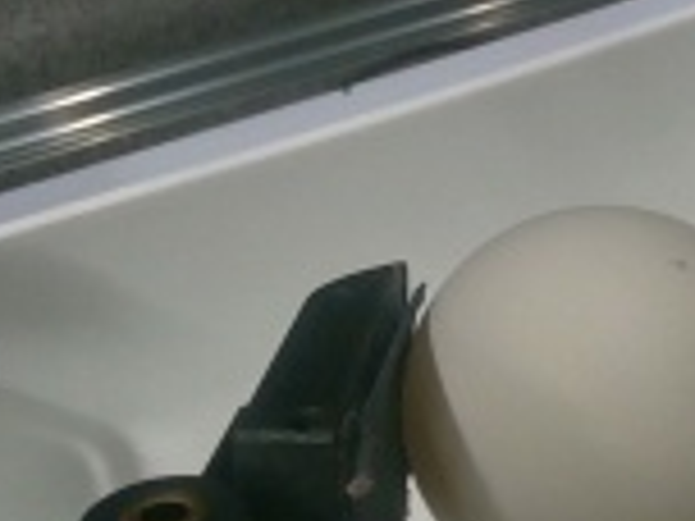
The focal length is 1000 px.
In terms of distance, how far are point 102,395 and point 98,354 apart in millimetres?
19

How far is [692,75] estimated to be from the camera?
22.5 centimetres

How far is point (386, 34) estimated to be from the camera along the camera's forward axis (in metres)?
1.233

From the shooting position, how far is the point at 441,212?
0.787ft

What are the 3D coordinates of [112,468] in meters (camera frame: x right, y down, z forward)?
(-0.060, 0.055, 0.272)

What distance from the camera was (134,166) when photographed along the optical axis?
33.5 cm

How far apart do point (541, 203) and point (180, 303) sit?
9.2cm

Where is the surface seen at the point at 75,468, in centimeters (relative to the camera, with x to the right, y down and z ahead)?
(-6.8, 5.4, 26.6)

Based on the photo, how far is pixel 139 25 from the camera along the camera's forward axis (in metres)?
1.292

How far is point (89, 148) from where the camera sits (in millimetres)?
1210

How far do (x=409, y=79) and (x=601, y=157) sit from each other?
4.28 inches

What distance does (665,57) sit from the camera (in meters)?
0.216

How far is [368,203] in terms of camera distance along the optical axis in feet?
0.745

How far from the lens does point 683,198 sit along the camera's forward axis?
0.273 m

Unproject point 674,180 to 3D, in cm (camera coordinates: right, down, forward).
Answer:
(8.9, -2.2, 26.2)

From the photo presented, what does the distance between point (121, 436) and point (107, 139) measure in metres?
0.984

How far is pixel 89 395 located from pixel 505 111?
125mm
